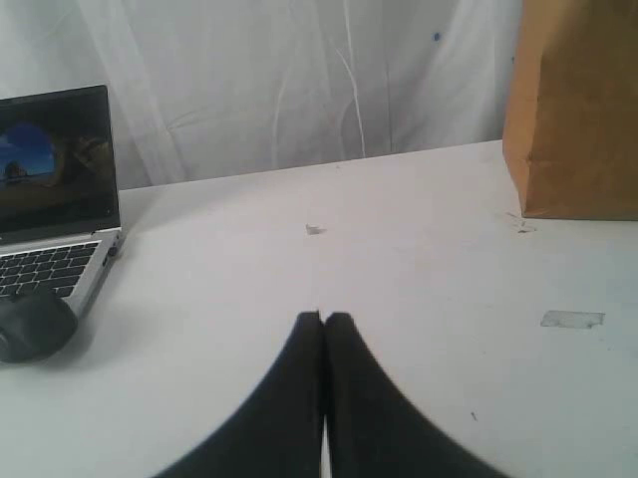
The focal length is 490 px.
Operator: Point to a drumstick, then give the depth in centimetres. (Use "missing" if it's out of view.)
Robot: missing
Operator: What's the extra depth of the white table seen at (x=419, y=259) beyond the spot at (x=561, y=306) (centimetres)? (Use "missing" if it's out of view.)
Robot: 8.6 centimeters
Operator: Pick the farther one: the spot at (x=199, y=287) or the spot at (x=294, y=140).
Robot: the spot at (x=294, y=140)
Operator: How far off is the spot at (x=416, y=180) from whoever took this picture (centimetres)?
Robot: 67.4 centimeters
